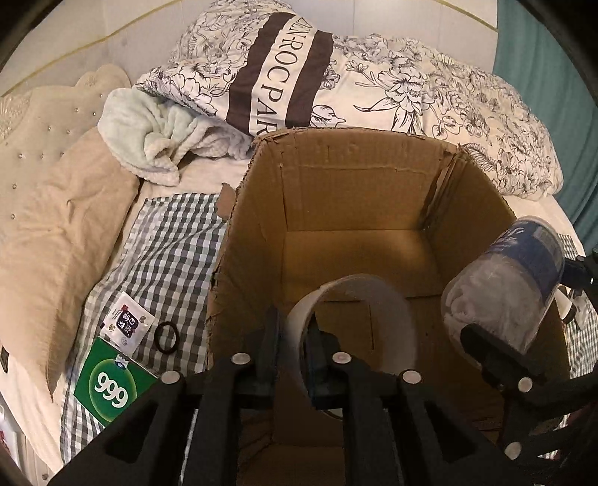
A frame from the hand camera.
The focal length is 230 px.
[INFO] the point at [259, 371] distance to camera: 7.2 cm
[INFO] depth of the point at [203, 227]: 32.5 cm
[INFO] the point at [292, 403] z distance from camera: 19.6 cm
